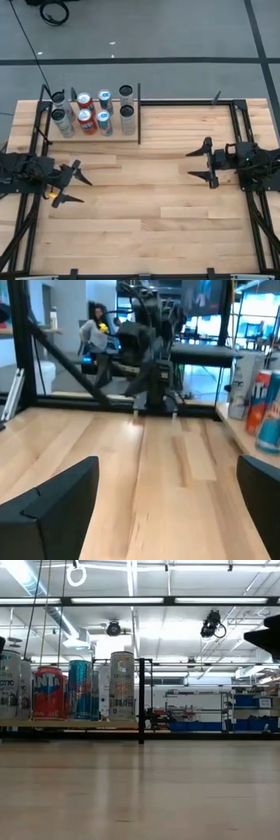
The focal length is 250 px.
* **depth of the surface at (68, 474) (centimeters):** 8.5
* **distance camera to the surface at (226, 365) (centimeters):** 107.8
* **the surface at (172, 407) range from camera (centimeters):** 70.6
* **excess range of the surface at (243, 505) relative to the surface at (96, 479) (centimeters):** 26.4
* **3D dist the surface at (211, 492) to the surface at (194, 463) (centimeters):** 8.9
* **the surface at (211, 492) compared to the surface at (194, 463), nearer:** surface at (211, 492)
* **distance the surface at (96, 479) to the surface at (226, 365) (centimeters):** 108.2
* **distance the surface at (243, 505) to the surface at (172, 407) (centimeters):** 38.1
